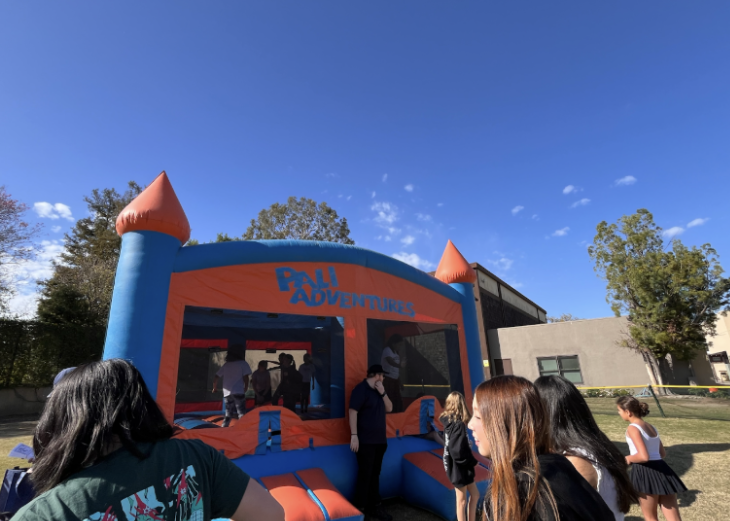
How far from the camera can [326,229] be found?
21.7 m

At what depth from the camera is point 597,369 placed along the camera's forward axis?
693 inches

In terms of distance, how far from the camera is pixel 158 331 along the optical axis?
394 centimetres

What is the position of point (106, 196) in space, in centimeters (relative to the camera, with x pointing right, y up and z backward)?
(-1495, 367, -2301)

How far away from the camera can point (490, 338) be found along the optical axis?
67.8 feet

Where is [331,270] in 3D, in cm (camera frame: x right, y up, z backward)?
(-44, -14, -526)

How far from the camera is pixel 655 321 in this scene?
1625 cm

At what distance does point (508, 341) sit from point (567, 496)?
64.4ft

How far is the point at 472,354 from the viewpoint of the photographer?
6.48 m

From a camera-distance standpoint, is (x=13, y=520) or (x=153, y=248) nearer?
(x=13, y=520)

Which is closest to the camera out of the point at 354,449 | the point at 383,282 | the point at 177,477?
the point at 177,477

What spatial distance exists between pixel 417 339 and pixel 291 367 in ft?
7.37

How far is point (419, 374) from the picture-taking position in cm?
716

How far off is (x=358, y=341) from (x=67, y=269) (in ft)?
60.9

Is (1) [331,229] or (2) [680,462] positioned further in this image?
(1) [331,229]

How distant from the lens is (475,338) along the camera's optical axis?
661 centimetres

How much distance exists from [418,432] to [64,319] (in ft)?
48.9

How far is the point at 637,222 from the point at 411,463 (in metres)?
19.0

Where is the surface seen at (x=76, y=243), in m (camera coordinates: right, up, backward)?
(-16.04, 0.92, -22.06)

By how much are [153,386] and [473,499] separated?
3.23 m

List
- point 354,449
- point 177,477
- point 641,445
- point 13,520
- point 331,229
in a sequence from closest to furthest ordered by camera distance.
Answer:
point 13,520 → point 177,477 → point 641,445 → point 354,449 → point 331,229

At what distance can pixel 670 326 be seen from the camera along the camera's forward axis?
52.6 feet

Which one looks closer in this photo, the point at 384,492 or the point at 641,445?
the point at 641,445
